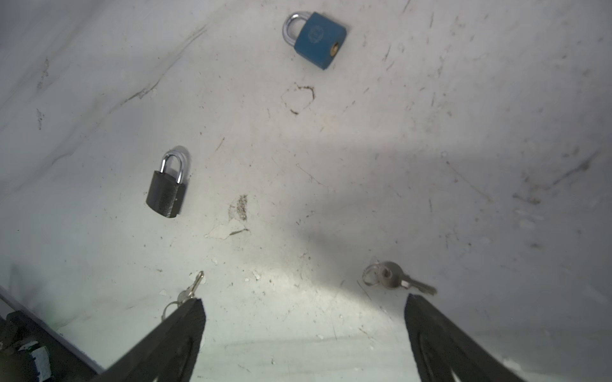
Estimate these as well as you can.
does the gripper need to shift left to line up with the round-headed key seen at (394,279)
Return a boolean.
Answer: False
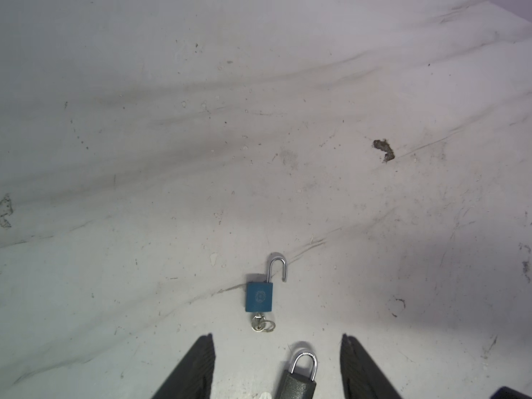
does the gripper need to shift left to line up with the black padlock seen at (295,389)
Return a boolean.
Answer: False
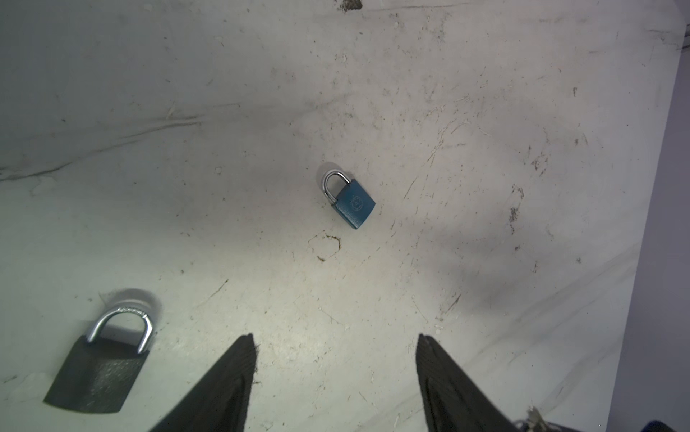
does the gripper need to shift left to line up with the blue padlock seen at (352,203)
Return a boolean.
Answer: False
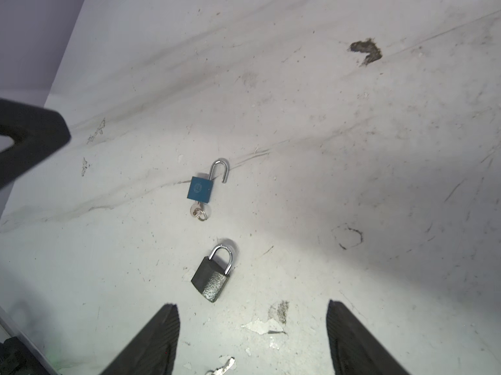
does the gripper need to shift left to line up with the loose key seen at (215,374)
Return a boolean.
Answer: True
